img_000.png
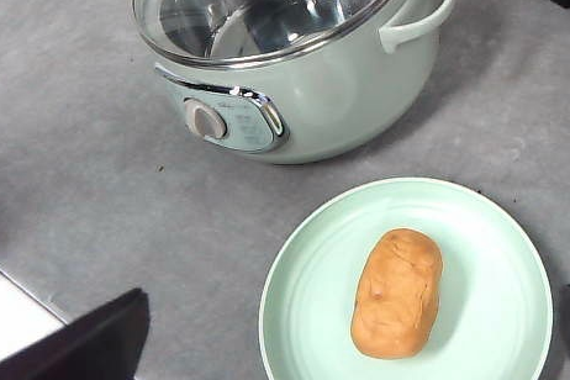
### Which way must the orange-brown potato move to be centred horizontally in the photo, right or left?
left

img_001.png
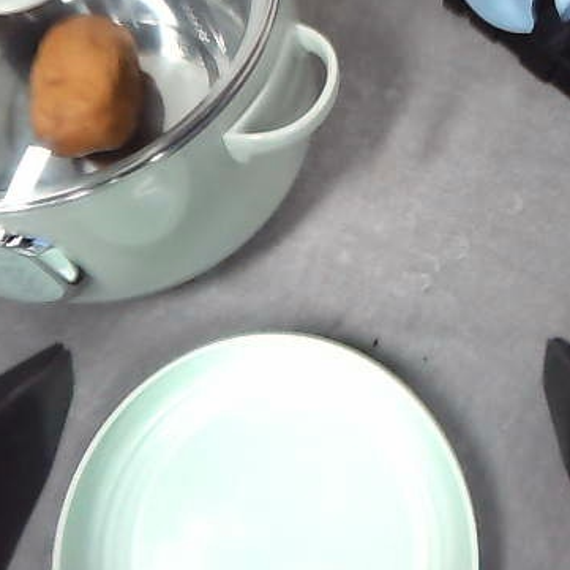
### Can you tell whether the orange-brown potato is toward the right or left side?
left

